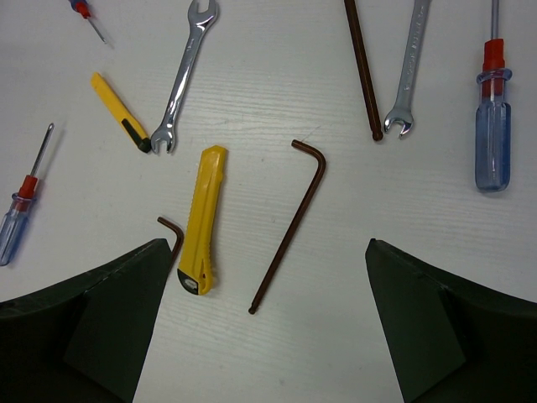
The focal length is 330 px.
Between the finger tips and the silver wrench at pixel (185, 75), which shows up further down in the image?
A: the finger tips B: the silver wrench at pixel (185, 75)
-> A
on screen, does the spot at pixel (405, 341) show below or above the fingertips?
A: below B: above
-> A
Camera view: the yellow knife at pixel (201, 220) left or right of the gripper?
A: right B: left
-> B
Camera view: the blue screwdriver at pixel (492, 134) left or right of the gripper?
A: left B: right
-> B
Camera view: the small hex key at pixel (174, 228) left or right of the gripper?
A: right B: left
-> B
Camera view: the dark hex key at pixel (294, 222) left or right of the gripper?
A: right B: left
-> A
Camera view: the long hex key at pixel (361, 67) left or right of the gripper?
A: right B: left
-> A
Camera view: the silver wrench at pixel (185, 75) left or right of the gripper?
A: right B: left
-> B
